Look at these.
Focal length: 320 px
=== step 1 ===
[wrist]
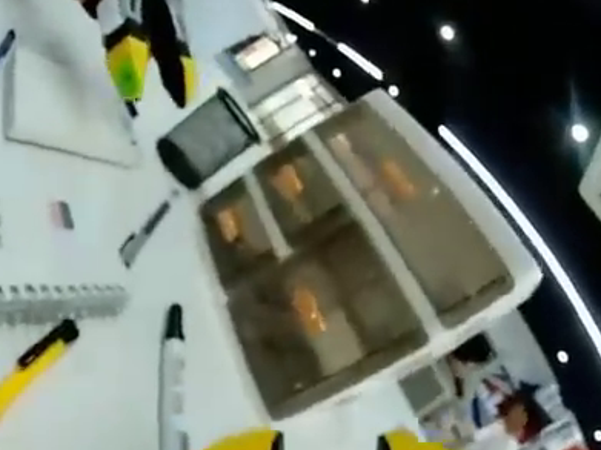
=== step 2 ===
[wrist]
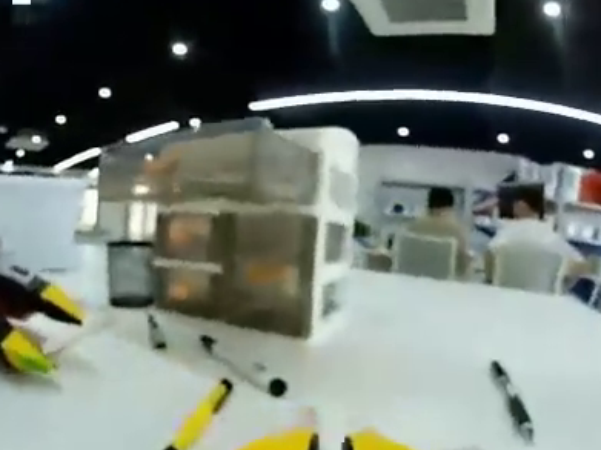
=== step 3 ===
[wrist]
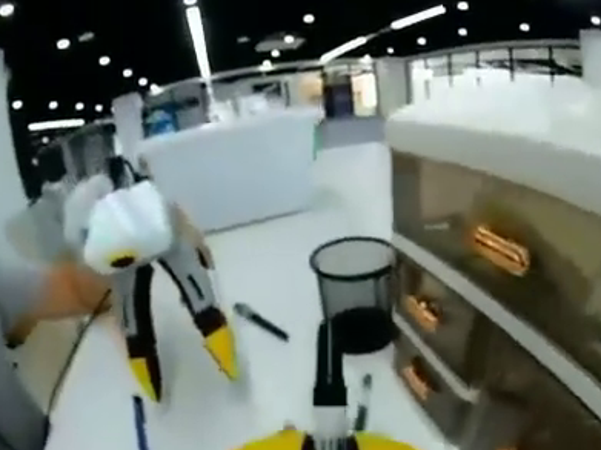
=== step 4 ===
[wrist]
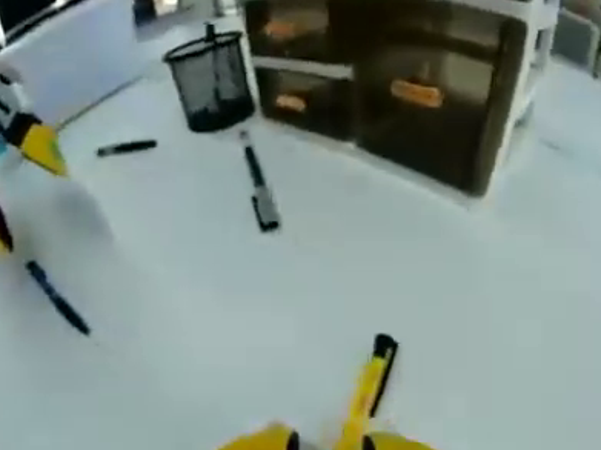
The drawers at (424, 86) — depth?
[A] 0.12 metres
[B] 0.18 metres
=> B
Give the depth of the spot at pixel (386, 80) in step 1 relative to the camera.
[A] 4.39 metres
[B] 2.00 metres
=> A
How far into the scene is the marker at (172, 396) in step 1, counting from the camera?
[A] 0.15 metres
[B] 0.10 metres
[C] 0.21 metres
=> A
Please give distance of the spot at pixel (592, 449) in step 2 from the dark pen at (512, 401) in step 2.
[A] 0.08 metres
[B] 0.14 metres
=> A
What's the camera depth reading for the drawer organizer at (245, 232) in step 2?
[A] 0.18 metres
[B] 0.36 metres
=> B
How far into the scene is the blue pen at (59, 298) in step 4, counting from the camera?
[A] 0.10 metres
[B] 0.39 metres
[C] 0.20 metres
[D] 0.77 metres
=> C
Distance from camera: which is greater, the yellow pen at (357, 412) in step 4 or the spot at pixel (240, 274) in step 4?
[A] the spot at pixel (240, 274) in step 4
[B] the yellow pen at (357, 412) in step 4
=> A
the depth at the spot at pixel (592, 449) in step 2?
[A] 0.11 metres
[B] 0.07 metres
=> A
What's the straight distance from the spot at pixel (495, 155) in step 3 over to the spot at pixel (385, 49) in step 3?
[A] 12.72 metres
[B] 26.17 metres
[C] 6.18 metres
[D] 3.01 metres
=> C
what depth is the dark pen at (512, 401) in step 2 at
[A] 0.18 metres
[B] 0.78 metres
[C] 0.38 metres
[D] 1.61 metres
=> A
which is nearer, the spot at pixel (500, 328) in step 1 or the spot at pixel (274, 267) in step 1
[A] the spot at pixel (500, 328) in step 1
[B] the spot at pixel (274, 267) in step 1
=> B
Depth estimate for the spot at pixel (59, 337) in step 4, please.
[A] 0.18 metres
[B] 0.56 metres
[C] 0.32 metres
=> A
